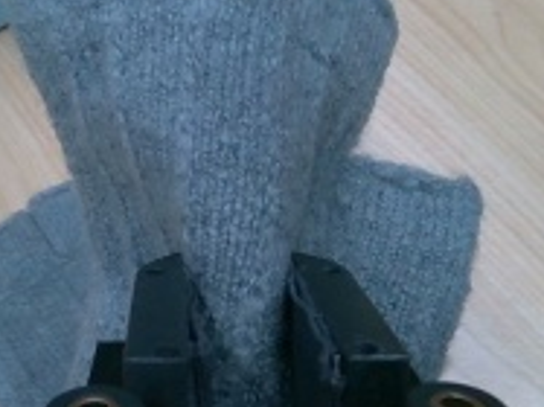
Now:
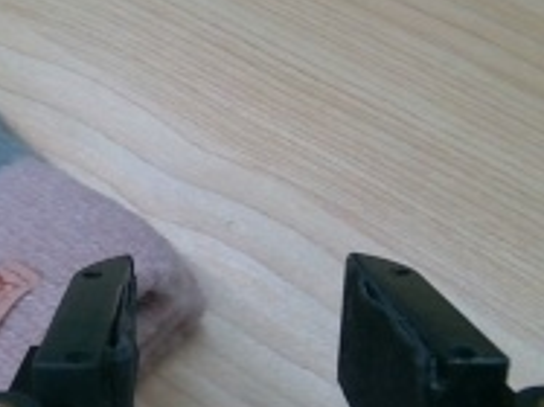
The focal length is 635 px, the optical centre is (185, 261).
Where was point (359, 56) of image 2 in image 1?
out of view
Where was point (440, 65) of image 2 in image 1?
out of view
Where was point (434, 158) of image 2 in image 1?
out of view
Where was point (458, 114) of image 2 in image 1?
out of view
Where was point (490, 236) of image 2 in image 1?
out of view
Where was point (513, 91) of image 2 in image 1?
out of view
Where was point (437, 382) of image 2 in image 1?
on the gripper
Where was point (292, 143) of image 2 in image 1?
out of view
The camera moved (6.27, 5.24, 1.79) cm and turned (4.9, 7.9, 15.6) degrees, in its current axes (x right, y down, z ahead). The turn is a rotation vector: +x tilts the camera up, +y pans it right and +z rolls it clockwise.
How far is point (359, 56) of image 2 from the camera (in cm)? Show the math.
Match in image 1: out of view, so can't triangulate
Depth by eye ≈ 20.5 cm
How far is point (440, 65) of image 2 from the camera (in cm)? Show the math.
Match in image 1: out of view, so can't triangulate
Depth by eye ≈ 20.3 cm
